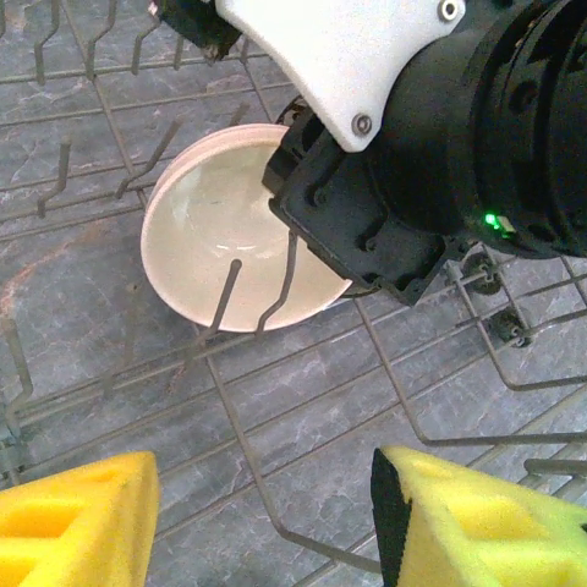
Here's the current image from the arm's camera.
Operator: Along the approach direction, how far is the bowl near column 208, row 217 past the fingertips (millimetres)? Format: JSON
Robot: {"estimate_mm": 161}
Operator: is it lined up with the bowl near column 208, row 217 within 10 mm or not
Format: JSON
Robot: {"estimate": false}
Operator: How far is the dish rack near column 521, row 366 from me, looking through this camera (millimetres)? Format: JSON
Robot: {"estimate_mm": 395}
Operator: Where does the dish rack near column 521, row 366 sit laterally compared with the fingertips (millimetres)? Format: JSON Use signs: + is right.
Robot: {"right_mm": 213}
